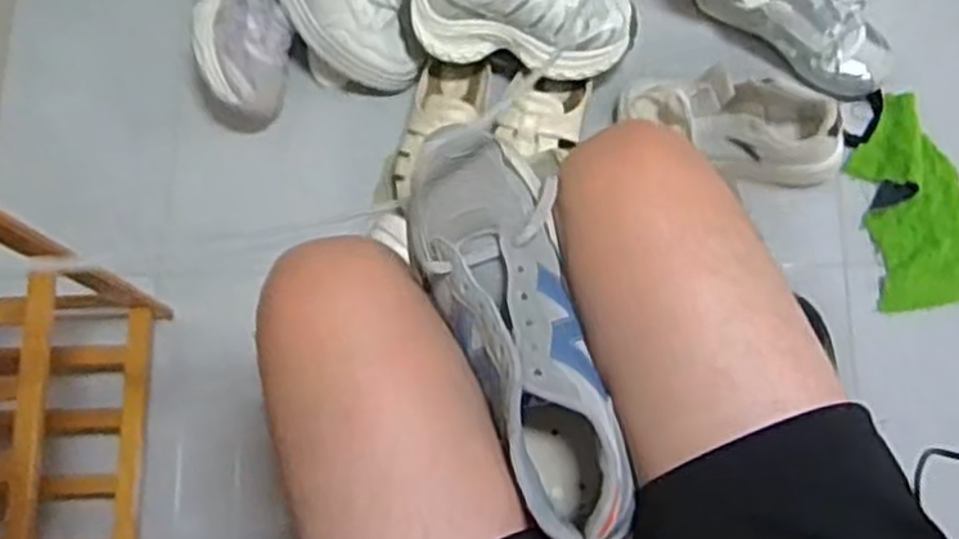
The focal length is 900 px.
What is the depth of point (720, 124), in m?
0.980
